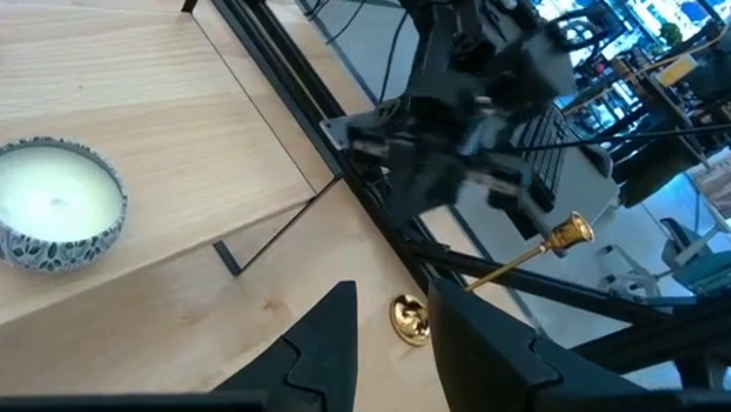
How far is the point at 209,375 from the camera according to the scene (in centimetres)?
37.5

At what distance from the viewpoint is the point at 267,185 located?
32.9cm

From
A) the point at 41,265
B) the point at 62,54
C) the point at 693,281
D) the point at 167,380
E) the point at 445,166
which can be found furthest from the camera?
the point at 693,281

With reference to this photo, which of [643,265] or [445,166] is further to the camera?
[643,265]

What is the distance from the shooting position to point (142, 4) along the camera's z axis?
0.57 meters

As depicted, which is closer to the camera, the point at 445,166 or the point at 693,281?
the point at 445,166

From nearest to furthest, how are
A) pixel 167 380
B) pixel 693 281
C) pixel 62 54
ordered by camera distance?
pixel 62 54
pixel 167 380
pixel 693 281

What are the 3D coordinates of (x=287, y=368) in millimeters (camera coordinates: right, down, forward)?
(-11, 23, 63)

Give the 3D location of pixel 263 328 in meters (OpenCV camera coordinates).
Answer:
(-0.101, 0.121, 0.433)

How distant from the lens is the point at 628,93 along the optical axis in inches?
125.17

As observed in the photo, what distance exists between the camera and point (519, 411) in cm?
6.1

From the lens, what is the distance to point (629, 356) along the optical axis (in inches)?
19.15

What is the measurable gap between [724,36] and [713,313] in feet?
10.71

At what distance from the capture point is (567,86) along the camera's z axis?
0.42 metres

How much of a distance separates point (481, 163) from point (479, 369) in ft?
1.19

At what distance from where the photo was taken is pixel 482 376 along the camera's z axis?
2.88 inches

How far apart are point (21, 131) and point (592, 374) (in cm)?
28.7

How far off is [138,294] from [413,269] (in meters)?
0.36

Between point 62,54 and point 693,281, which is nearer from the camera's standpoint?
point 62,54

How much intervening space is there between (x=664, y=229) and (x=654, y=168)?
48.9 cm

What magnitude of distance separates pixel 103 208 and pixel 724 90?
3658mm

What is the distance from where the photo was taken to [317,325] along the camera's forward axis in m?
0.08

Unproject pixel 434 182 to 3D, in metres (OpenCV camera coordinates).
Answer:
(0.064, -0.022, 0.423)
